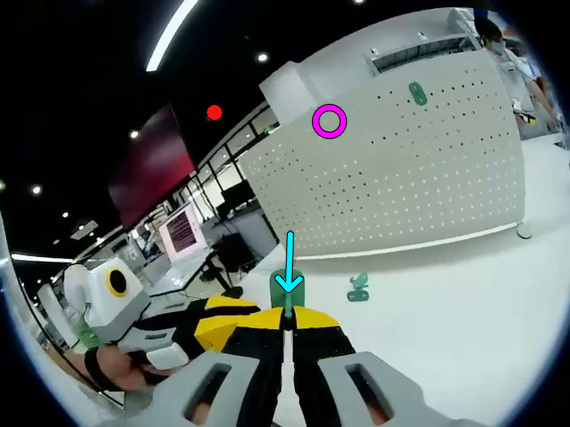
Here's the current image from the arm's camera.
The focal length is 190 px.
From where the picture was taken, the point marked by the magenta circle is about 13.5 in away.
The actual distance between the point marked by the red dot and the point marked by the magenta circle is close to 153.6 in.
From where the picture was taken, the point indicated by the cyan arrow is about 5.1 in away.
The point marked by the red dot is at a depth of 127.6 in.
